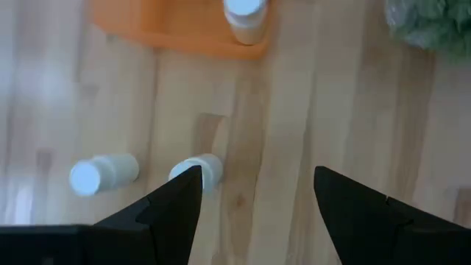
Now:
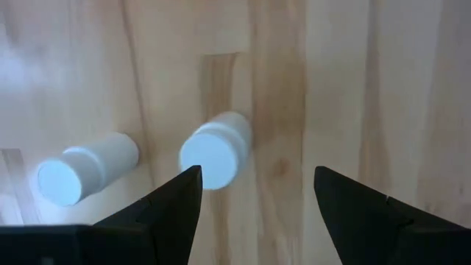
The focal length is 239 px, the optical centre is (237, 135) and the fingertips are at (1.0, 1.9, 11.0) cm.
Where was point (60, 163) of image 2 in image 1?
[90, 164]
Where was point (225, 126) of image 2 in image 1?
[203, 162]
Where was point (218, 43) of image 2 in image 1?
[211, 107]
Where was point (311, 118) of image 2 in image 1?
[265, 169]
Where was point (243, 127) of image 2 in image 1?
[217, 166]
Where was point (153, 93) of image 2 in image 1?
[160, 131]
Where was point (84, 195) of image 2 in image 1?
[99, 190]
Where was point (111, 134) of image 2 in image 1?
[124, 153]
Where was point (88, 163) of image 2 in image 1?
[107, 168]
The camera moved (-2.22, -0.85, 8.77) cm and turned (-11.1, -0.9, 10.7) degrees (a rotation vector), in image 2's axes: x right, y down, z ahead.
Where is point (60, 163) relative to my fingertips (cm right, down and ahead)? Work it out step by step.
Match in image 1: (90, 164)
Lens distortion: small
Corrected for the turn = (90, 164) rotated by (11.1, 0.9, -10.7) degrees = (101, 144)
Disparity in x = 101 - 60 = 41 px
Pixels from centre = 101 - 237 = -136 px
Depth = (focal length * move right - pixels from centre * move ahead) / disparity = (239 * (-2.22) - (-136) * 8.77) / 41 = (-530.58 - (-1192.72)) / 41 = 662.14 / 41 = 16.1 cm
Right of the camera ≈ -12.1 cm
Down from the camera ≈ 2.0 cm
From the fingertips = (right, down, depth) - fingertips = (-12.1, 2.0, 16.1) - (1.0, 1.9, 11.0) = (-13.1, 0.1, 5.1) cm
Between the fingers? no
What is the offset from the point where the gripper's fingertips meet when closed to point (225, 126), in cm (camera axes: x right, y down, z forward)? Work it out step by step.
Match in image 1: (203, 162)
Lens distortion: small
Corrected for the turn = (203, 162) rotated by (11.1, 0.9, -10.7) degrees = (208, 121)
Disparity in x = 208 - 225 = -17 px
Pixels from centre = 208 - 237 = -29 px
Depth = (focal length * move right - pixels from centre * move ahead) / disparity = (239 * (-2.22) - (-29) * 8.77) / (-17) = (-530.58 - (-254.33)) / (-17) = -276.25 / (-17) = 16.2 cm
Right of the camera = (x - centre x) * depth / focal length = (225 - 237) * 16.2 / 239 = -0.8 cm
Down from the camera = (y - centre y) * depth / focal length = (126 - 135) * 16.2 / 239 = -0.6 cm
From the fingertips = (right, down, depth) - fingertips = (-0.8, -0.6, 16.2) - (1.0, 1.9, 11.0) = (-1.8, -2.5, 5.2) cm
Between the fingers? no
